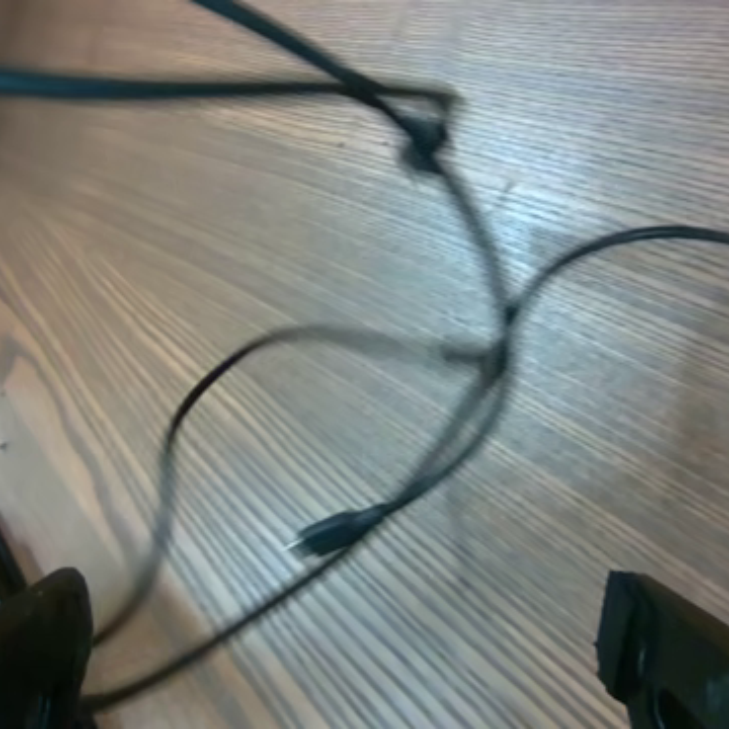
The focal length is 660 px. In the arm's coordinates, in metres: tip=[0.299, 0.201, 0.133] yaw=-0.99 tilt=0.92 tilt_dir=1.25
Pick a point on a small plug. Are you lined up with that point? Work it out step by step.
Small plug: pixel (325, 537)
Where the gripper would land if lowered straight down: (648, 564)
Error right in the image ≈ -0.140 m
Error up in the image ≈ 0.006 m
Image right, in the arm's axes = (cos(yaw), sin(yaw)) = (cos(-0.99), sin(-0.99)) = (0.549, -0.836)
Image up, in the arm's axes = (-sin(yaw), cos(yaw)) = (0.836, 0.549)
Move = error right × image right + error up × image up = -0.140 × (0.549, -0.836) + 0.006 × (0.836, 0.549) = (-0.072, 0.120) m
Goal = tip + move = (0.299, 0.201) + (-0.072, 0.120) = (0.227, 0.321) m
Distance to move = √((-0.072)² + 0.120²) = 0.140 m
Lined up (within 0.02 m)? 0.140 ≥ 0.02, so no
